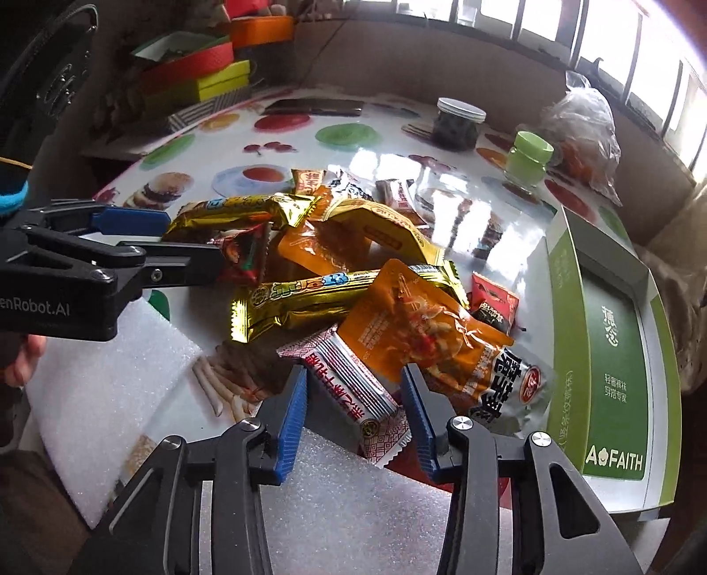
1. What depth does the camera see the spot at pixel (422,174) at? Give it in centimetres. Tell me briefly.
The spot at pixel (422,174) sits about 25.2 cm away.
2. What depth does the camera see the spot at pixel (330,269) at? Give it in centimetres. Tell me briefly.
The spot at pixel (330,269) sits about 15.6 cm away.
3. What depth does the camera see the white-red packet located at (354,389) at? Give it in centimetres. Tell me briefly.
The white-red packet located at (354,389) sits about 11.4 cm away.
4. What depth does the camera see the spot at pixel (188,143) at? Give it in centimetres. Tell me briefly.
The spot at pixel (188,143) sits about 30.0 cm away.
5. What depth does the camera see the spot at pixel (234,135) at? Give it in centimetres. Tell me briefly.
The spot at pixel (234,135) sits about 30.5 cm away.
